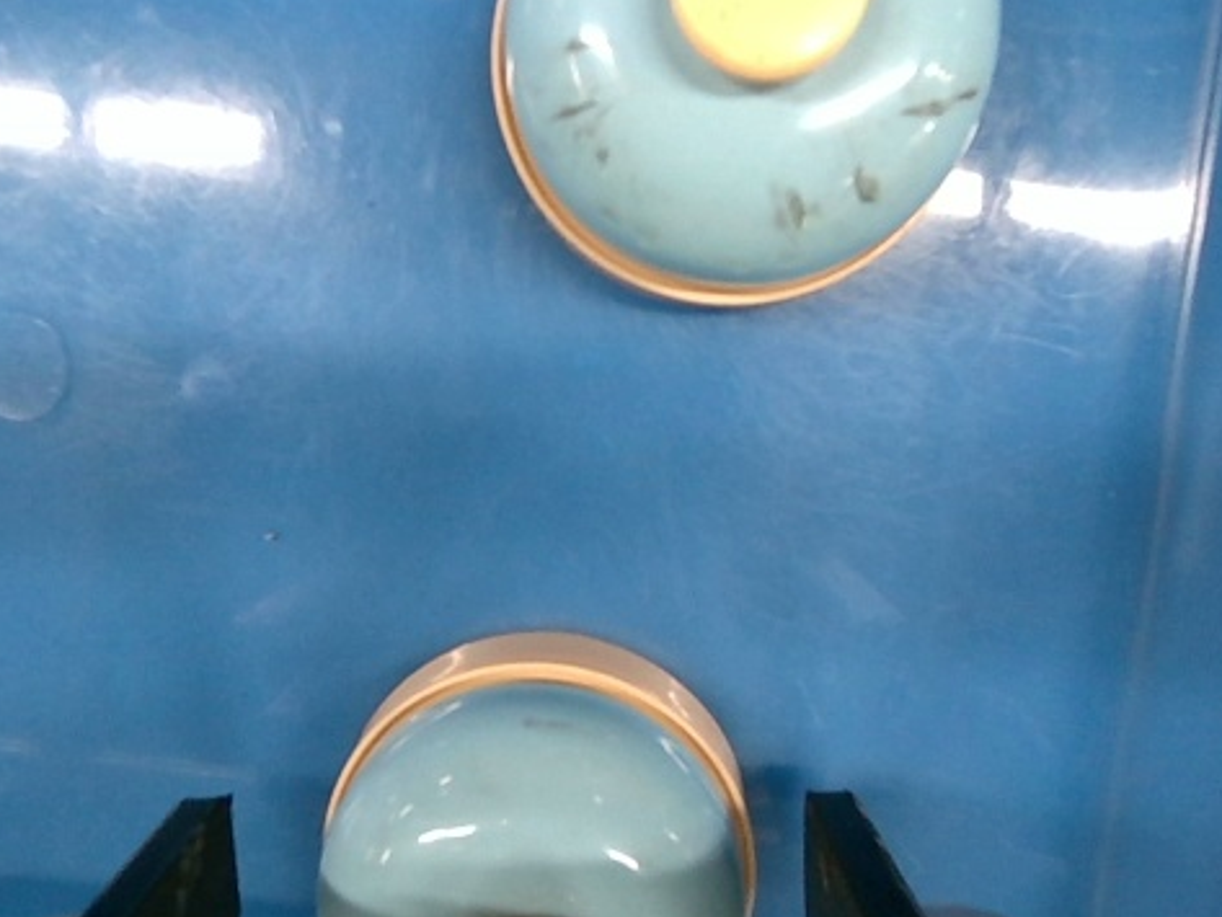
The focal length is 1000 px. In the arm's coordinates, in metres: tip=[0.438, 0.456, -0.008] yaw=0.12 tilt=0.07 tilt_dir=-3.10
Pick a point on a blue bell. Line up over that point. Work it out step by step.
Blue bell: pixel (536, 851)
Spot straight below the gripper: (519, 814)
Gap right in the picture ≈ 0.007 m
Gap up in the picture ≈ 0.016 m (measured parallel to the ground, though from here the point appears below the landing spot)
Picture right, in the arm's axes = (cos(yaw), sin(yaw)) = (cos(0.12), sin(0.12)) = (0.993, 0.120)
Picture up, in the arm's axes = (-sin(yaw), cos(yaw)) = (-0.120, 0.993)
Move = gap right * picture right + gap up * picture up = 0.007 * (0.993, 0.120) + 0.016 * (-0.120, 0.993) = (0.005, 0.017) m
New position = tip + move = (0.438, 0.456) + (0.005, 0.017) = (0.443, 0.473) m
Distance to move = sqrt(0.005^2 + 0.017^2) = 0.018 m
Already lined up (within 0.02 m)? 0.018 < 0.02, so yes
